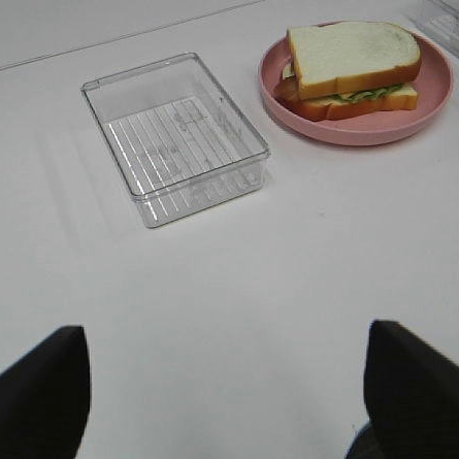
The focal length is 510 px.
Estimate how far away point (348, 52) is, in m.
0.545
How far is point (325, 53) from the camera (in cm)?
54.5
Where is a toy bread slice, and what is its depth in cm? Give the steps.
Location: (349, 56)
Endpoints: (293, 64), (416, 44)
Apparent size = √((416 − 293)² + (64 − 44)²) = 125 px
Real size ≈ 13.3 cm
Distance = focal length × real size ÷ apparent size = 510 × 13.3 ÷ 125 = 54.3 cm
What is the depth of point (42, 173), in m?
0.526
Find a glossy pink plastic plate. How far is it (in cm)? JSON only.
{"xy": [379, 128], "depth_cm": 54.0}
